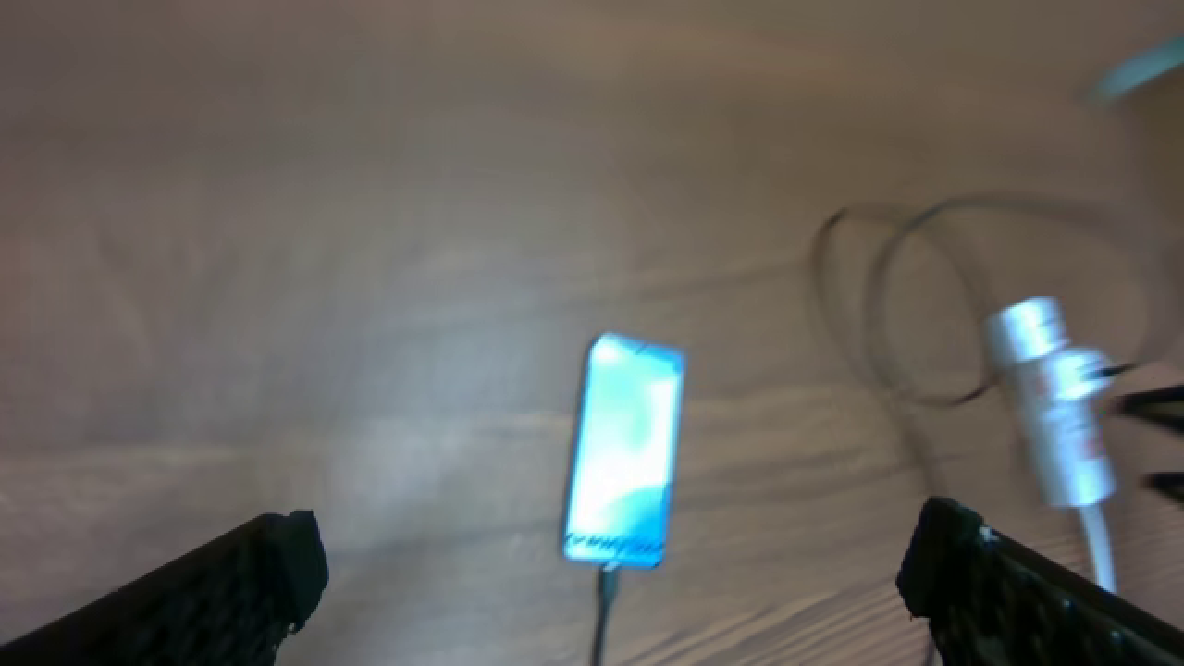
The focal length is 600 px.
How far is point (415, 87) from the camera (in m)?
0.45
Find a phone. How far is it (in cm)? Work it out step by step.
Pixel: (626, 435)
Edges: (611, 563), (640, 341)
Size in pixels = √((640 - 611)² + (563 - 341)²) = 224 px
Real size ≈ 16.3 cm
Distance = focal length · real size / size in pixels = 600 · 16.3 / 224 = 43.7 cm
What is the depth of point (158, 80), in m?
0.39
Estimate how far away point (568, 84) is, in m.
0.50
